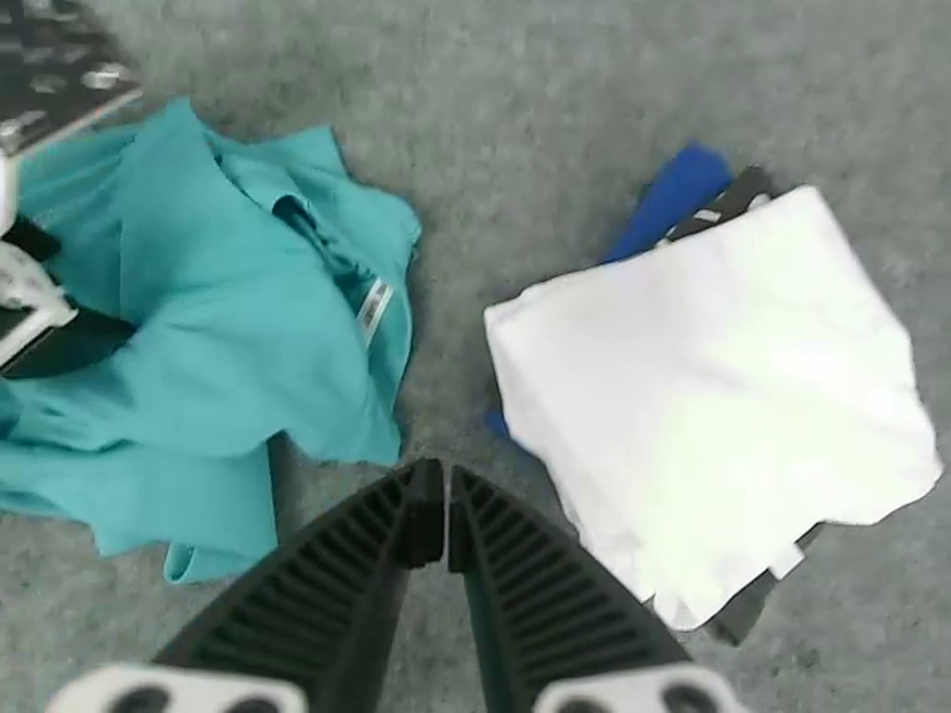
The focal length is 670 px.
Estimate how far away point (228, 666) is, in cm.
7.8
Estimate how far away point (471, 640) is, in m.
0.30
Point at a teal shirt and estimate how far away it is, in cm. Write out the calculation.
Location: (195, 342)
Opposite edges: (182, 583), (230, 138)
Apparent span = √((230 − 182)² + (583 − 138)²) = 448 px
Real span ≈ 18.6 cm
Depth = focal length × real span / apparent span = 670 × 18.6 / 448 = 27.8 cm
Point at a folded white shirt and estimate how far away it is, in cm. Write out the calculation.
Location: (713, 403)
Opposite edges: (565, 512), (865, 273)
Apparent span = √((865 − 565)² + (512 − 273)²) = 384 px
Real span ≈ 16.8 cm
Depth = focal length × real span / apparent span = 670 × 16.8 / 384 = 29.3 cm
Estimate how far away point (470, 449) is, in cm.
30.7
